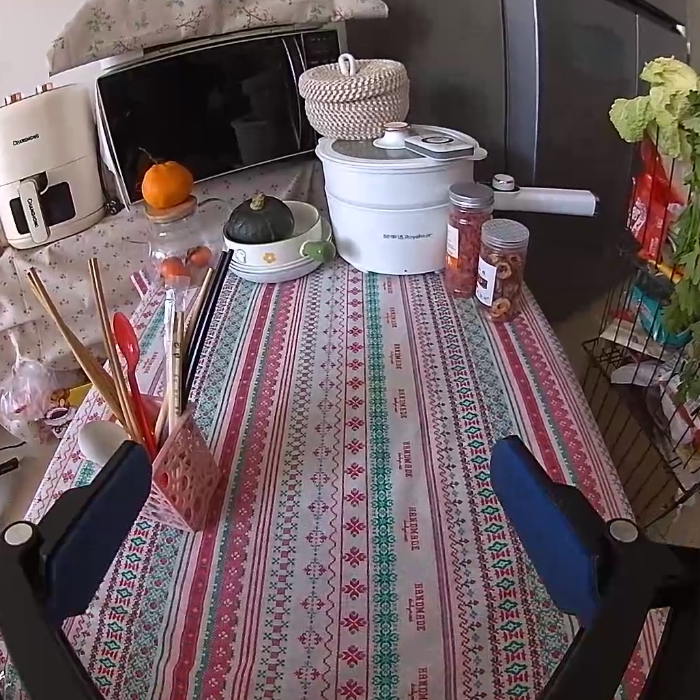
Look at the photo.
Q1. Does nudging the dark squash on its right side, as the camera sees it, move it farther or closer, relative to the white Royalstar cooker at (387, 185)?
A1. Farther

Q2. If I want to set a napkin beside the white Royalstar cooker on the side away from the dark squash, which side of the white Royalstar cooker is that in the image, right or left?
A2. Right

